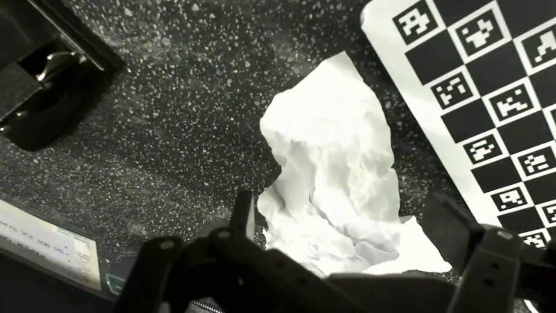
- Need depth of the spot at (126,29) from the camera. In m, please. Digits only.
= 0.206
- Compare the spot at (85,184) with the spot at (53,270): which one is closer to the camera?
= spot at (85,184)
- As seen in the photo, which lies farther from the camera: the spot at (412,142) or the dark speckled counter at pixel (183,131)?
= dark speckled counter at pixel (183,131)
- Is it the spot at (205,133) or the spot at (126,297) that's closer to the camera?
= spot at (126,297)
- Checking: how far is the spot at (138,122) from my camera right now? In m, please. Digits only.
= 0.249
